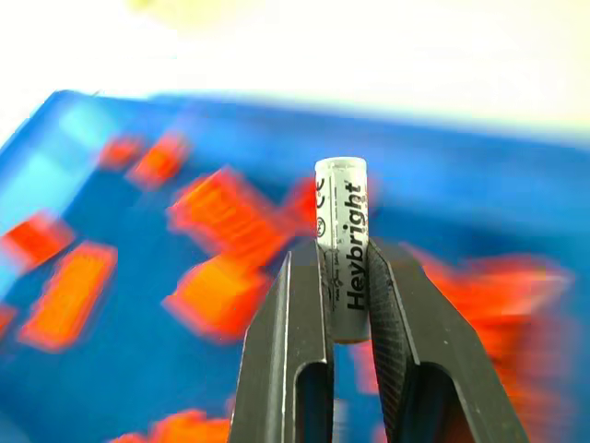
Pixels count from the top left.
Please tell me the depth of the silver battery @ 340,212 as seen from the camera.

9.3 cm

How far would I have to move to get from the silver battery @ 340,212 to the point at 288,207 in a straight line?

10.6 cm

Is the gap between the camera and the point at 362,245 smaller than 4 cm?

No

